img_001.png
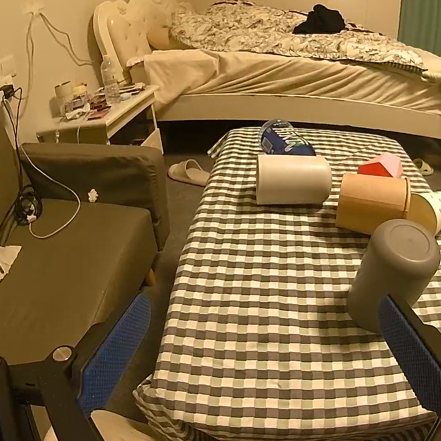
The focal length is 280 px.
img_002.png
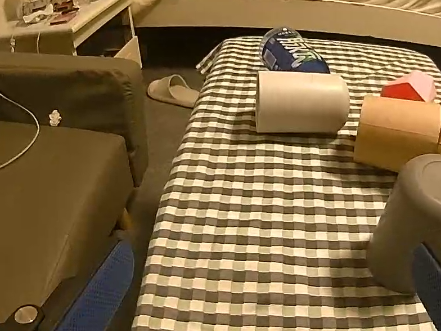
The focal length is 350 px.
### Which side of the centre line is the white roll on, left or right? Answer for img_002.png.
right

